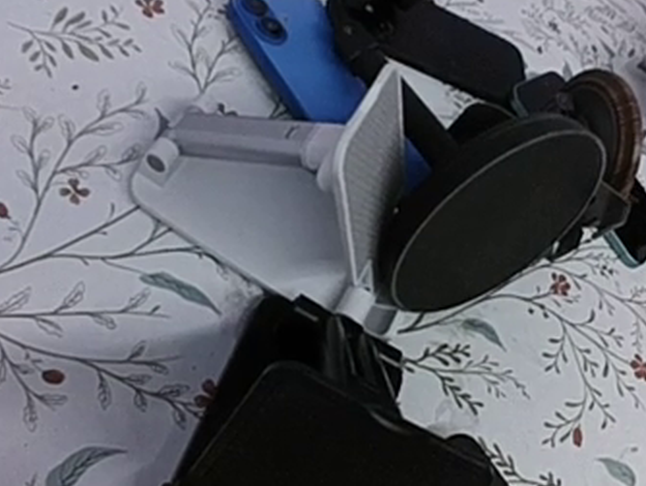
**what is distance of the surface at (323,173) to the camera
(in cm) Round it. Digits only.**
24

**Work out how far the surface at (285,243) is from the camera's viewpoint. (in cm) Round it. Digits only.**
29

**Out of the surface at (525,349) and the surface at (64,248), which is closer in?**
surface at (64,248)

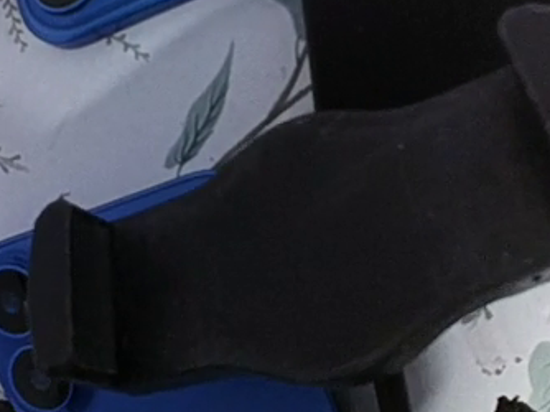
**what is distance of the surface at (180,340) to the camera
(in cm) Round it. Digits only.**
8

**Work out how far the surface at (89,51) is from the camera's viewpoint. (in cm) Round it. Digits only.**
12

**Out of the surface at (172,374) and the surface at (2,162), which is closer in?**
surface at (172,374)

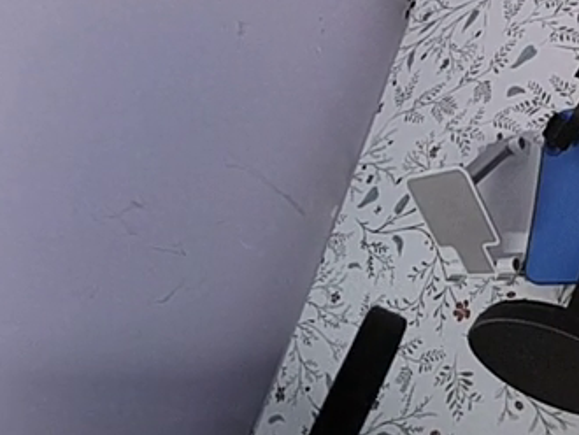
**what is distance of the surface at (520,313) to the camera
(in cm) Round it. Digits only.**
29

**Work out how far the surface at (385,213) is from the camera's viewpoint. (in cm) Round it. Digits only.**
61

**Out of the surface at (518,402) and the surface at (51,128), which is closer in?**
surface at (518,402)

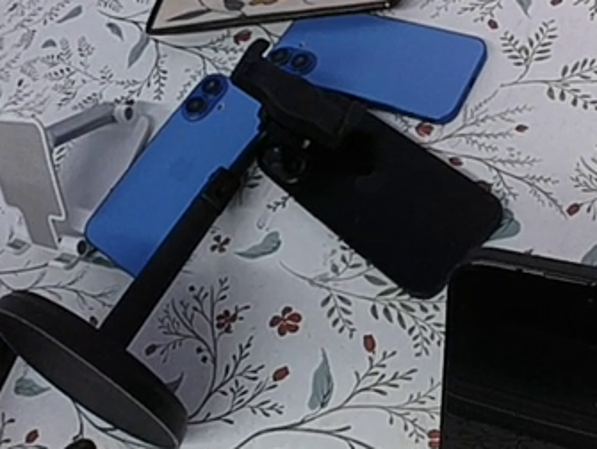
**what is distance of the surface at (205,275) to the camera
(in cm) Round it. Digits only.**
36

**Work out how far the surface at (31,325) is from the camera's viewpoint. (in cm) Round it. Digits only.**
24

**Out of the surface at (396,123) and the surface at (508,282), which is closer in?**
surface at (508,282)

